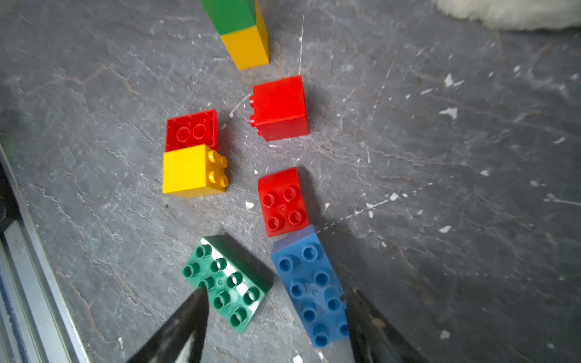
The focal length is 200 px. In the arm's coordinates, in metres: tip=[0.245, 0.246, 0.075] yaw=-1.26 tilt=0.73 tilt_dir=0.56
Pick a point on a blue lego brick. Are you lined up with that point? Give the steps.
Blue lego brick: at (305, 271)
Spot straight below the gripper: (292, 282)
Offset right in the image: about 0.008 m
Offset up in the image: about 0.006 m
Image right, in the arm's axes = (cos(yaw), sin(yaw)) = (cos(-1.26), sin(-1.26)) = (0.306, -0.952)
Image up, in the arm's axes = (-sin(yaw), cos(yaw)) = (0.952, 0.306)
Move = offset right * image right + offset up * image up = 0.008 * (0.306, -0.952) + 0.006 * (0.952, 0.306) = (0.008, -0.006) m
New position = tip + move = (0.245, 0.246) + (0.008, -0.006) = (0.253, 0.240) m
Distance to move = sqrt(0.008^2 + (-0.006)^2) = 0.010 m
Lined up (within 0.02 m)? 0.010 < 0.02, so yes
